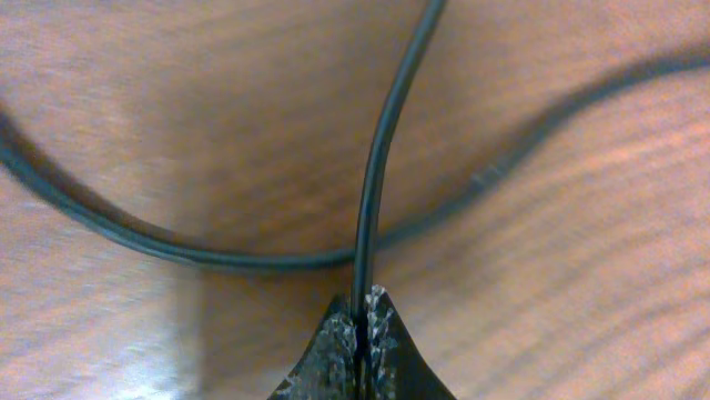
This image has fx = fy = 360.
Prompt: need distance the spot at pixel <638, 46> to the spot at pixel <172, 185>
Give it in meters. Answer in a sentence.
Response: In the real scene, the spot at pixel <638, 46> and the spot at pixel <172, 185> are separated by 0.16 metres, point to point.

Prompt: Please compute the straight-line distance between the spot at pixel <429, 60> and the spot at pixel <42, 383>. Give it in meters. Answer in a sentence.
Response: The 3D distance between the spot at pixel <429, 60> and the spot at pixel <42, 383> comes to 0.14 metres.

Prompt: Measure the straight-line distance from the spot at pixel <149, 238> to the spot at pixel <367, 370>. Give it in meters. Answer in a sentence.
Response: The distance from the spot at pixel <149, 238> to the spot at pixel <367, 370> is 0.07 metres.

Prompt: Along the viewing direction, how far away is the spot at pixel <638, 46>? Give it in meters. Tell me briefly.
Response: The depth of the spot at pixel <638, 46> is 0.12 metres.

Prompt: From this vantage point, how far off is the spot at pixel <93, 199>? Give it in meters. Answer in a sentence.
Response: In this image, the depth of the spot at pixel <93, 199> is roughly 0.09 metres.

